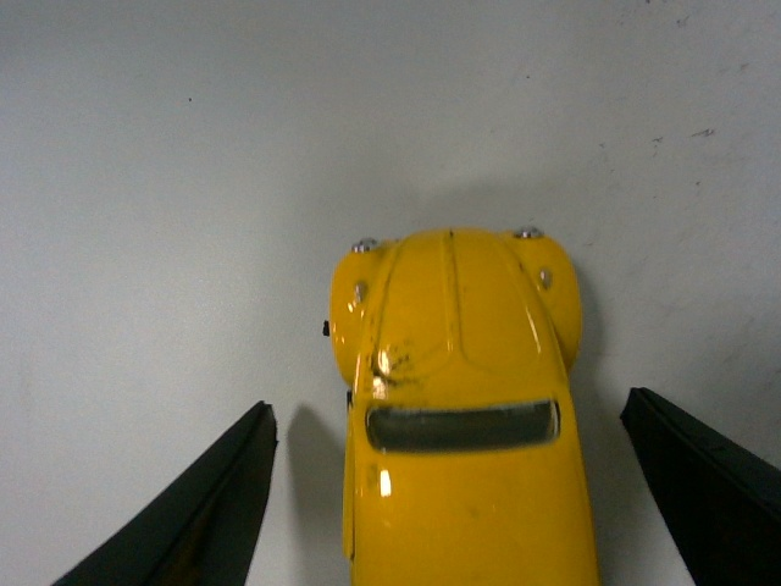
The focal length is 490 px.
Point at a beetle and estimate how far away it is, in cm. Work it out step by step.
Pixel: (458, 404)
Endpoints: (347, 420), (572, 404)
Span in pixels = sqrt((572 - 347)^2 + (420 - 404)^2) = 226 px
True span ≈ 3.8 cm
Distance = focal length * true span / span in pixels = 490 * 3.8 / 226 = 8.2 cm
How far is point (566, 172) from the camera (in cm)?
11.9
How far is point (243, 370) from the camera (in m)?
0.116
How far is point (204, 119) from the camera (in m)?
0.131
